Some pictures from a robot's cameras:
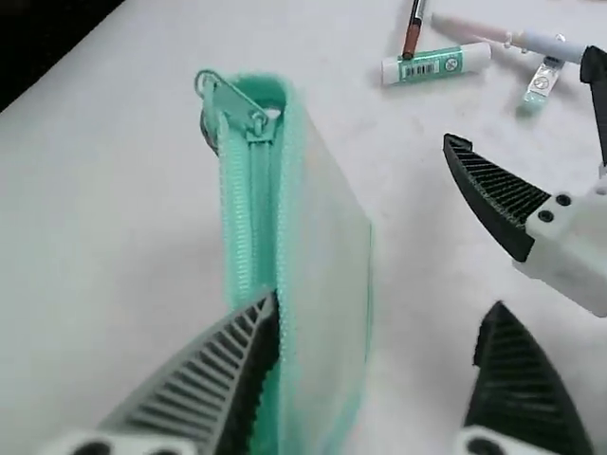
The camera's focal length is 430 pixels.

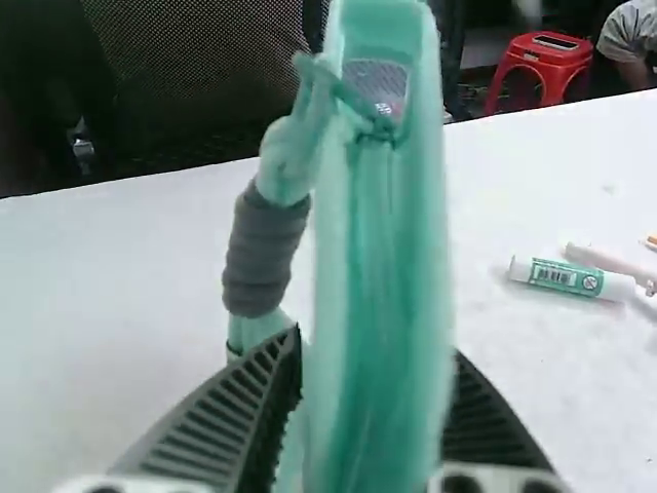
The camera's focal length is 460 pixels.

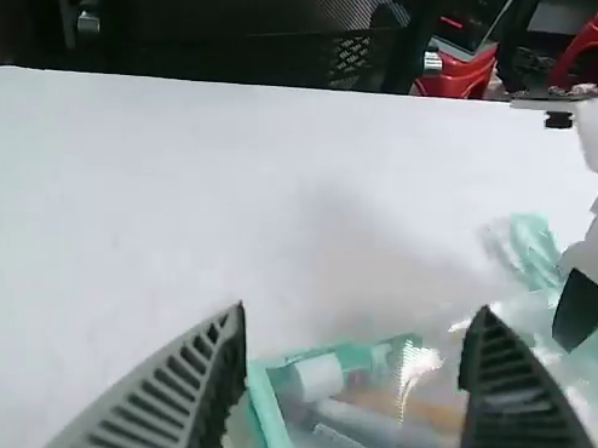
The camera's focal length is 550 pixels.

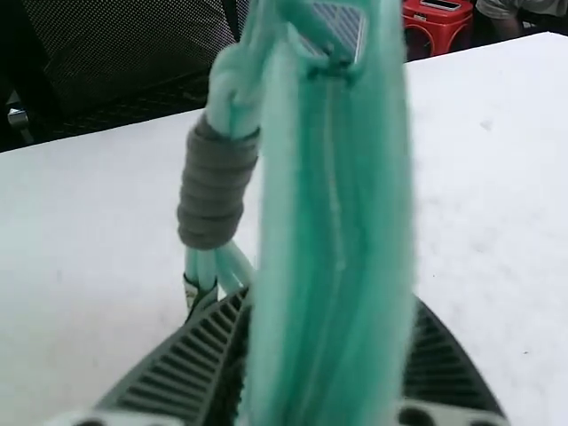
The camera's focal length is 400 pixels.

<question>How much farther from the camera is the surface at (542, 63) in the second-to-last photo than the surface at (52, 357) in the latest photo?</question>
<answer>141.6 cm</answer>
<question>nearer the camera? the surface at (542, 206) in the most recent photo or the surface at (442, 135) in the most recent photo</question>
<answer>the surface at (542, 206) in the most recent photo</answer>
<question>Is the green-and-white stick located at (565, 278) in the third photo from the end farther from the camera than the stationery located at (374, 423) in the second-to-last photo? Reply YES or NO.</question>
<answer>YES</answer>
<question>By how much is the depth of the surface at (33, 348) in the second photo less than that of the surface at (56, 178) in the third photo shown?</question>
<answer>6.1 cm</answer>
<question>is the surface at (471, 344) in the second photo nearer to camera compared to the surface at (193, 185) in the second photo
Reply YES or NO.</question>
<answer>YES</answer>
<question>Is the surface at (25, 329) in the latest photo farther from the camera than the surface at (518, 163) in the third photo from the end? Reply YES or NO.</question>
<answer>NO</answer>
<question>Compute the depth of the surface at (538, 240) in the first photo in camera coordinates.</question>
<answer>19.1 cm</answer>
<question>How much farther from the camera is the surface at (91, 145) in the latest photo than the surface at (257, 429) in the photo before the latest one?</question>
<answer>16.5 cm</answer>
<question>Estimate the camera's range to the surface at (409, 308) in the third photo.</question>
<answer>33.0 cm</answer>
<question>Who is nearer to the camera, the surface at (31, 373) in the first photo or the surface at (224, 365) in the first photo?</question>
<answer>the surface at (224, 365) in the first photo</answer>
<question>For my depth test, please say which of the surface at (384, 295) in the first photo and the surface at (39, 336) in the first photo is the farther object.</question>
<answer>the surface at (39, 336) in the first photo</answer>
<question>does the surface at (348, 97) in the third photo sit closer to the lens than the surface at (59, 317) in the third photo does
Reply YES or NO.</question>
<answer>NO</answer>
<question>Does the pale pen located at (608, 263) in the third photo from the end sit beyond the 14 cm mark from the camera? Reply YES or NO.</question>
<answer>YES</answer>
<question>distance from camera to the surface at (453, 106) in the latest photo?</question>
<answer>45.0 cm</answer>
